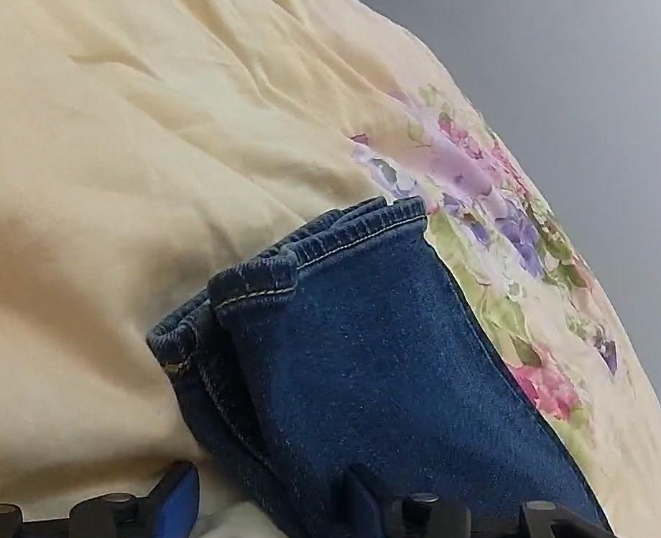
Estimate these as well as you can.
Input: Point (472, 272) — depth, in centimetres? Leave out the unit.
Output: 35.7
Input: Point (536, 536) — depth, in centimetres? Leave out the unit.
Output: 8.0
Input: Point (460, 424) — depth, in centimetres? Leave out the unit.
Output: 21.4
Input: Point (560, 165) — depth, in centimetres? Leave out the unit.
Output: 187.1
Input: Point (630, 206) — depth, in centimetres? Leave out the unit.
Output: 173.9
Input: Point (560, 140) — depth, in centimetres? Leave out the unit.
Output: 186.3
